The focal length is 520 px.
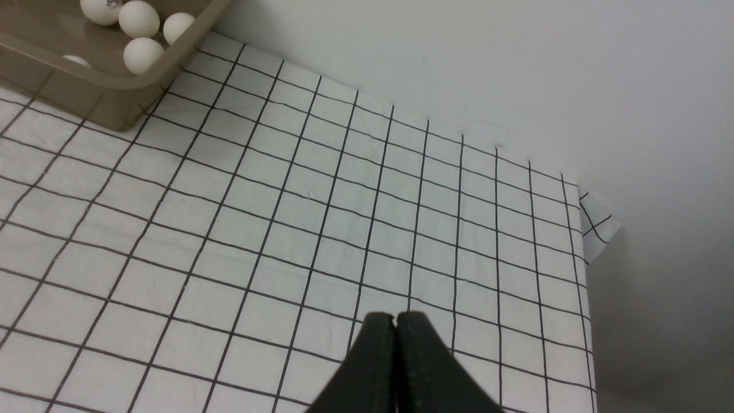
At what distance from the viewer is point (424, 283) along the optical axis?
50.4cm

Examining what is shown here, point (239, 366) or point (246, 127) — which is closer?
point (239, 366)

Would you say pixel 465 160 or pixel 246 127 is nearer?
pixel 246 127

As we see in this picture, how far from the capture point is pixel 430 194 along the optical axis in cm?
58.3

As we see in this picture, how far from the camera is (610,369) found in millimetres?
1050

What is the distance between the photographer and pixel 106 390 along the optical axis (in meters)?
0.359

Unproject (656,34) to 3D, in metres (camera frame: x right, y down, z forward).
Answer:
(0.284, -0.185, 0.534)

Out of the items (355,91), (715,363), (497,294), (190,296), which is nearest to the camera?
(190,296)

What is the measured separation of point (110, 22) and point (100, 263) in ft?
0.964

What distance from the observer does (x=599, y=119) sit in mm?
620

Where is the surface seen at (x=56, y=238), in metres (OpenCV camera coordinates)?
(-0.253, 0.018, 0.411)

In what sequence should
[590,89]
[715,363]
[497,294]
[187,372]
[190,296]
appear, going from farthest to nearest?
[715,363] → [590,89] → [497,294] → [190,296] → [187,372]

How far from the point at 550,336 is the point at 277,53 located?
448mm

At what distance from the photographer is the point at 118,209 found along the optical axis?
445mm

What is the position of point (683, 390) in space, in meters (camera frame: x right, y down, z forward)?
(0.620, 0.356, 1.059)

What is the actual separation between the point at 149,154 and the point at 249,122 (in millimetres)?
111

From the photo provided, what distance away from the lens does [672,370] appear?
1.009m

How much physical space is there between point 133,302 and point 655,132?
58.5 centimetres

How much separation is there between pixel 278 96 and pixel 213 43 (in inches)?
4.13

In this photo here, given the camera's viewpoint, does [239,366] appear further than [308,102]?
No

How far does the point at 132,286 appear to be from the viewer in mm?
409

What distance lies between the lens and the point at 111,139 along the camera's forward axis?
0.486 meters

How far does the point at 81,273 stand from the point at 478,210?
0.395 m
